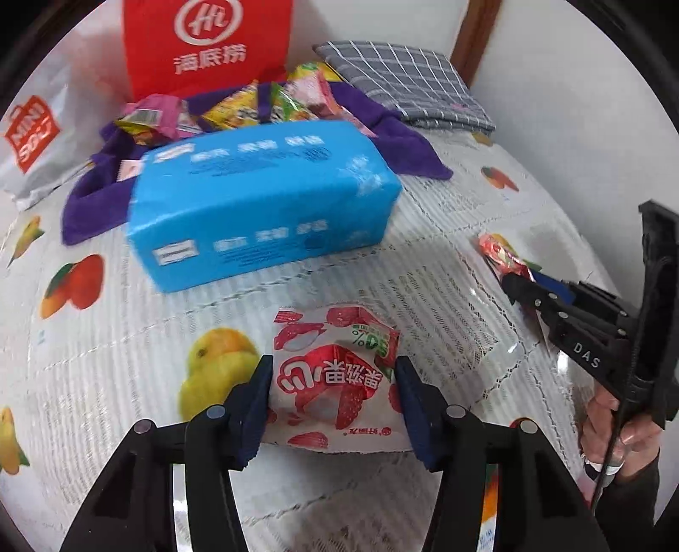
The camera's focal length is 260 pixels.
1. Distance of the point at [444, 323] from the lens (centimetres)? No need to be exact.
16 cm.
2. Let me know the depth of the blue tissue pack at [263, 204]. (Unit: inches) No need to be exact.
5 in.
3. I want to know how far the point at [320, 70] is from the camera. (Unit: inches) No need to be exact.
8 in.
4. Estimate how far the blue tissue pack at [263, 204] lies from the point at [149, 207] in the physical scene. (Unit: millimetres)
61 mm.
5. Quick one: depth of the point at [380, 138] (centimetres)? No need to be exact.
20 cm.
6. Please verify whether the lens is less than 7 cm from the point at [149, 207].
No.
